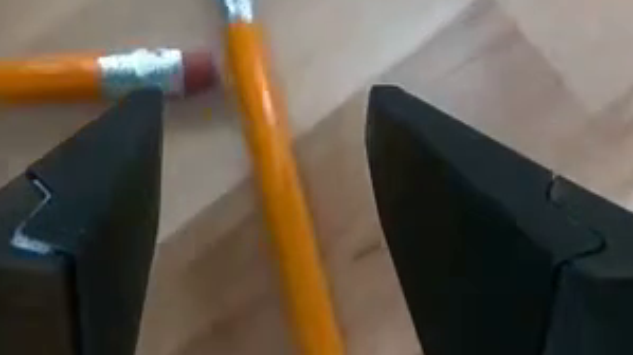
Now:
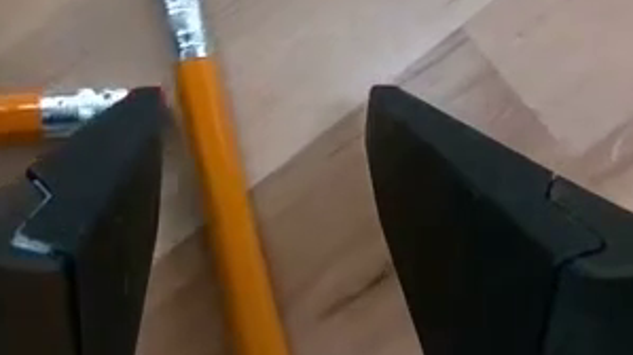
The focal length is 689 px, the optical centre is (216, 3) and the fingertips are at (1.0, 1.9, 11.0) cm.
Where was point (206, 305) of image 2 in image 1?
[253, 246]
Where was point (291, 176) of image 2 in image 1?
[331, 129]
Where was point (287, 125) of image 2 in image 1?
[327, 81]
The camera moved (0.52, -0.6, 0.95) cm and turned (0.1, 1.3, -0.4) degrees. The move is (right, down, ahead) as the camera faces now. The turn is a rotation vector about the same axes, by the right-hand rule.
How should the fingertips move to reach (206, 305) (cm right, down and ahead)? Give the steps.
Same point in image 1: (253, 246)
Lens distortion: small
Without the rotation = (253, 246) rotated by (-0.1, -1.3, 0.4) degrees = (236, 247)
Disparity in y = 247 − 305 = -58 px
Pixels from centre = 247 − 3 = 244 px
Depth = (focal length × move down − pixels from centre × move ahead) ÷ disparity = (689 × (-0.6) − 244 × 0.95) ÷ (-58) = (-413.4 − 231.8) ÷ (-58) = -645.2 ÷ (-58) = 11.1 cm
Right of the camera = (x − centre x) × depth ÷ focal length = (206 − 216) × 11.1 ÷ 689 = -0.2 cm
Down from the camera = (y − centre y) × depth ÷ focal length = (305 − 3) × 11.1 ÷ 689 = 4.9 cm
Offset = (right, down, depth) − fingertips = (-0.2, 4.9, 11.1) − (1.0, 1.9, 11.0) = (-1.2, 3.0, 0.1) cm
Between the fingers? no
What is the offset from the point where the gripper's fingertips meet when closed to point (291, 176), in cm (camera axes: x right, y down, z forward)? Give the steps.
Same point in image 1: (331, 129)
Lens distortion: small
Without the rotation = (331, 129) rotated by (-0.1, -1.3, 0.4) degrees = (314, 131)
Disparity in y = 131 − 176 = -45 px
Pixels from centre = 131 − 3 = 128 px
Depth = (focal length × move down − pixels from centre × move ahead) ÷ disparity = (689 × (-0.6) − 128 × 0.95) ÷ (-45) = (-413.4 − 121.6) ÷ (-45) = -535 ÷ (-45) = 11.9 cm
Right of the camera = (x − centre x) × depth ÷ focal length = (291 − 216) × 11.9 ÷ 689 = 1.3 cm
Down from the camera = (y − centre y) × depth ÷ focal length = (176 − 3) × 11.9 ÷ 689 = 3.0 cm
Offset = (right, down, depth) − fingertips = (1.3, 3.0, 11.9) − (1.0, 1.9, 11.0) = (0.3, 1.1, 0.9) cm
Between the fingers? maybe
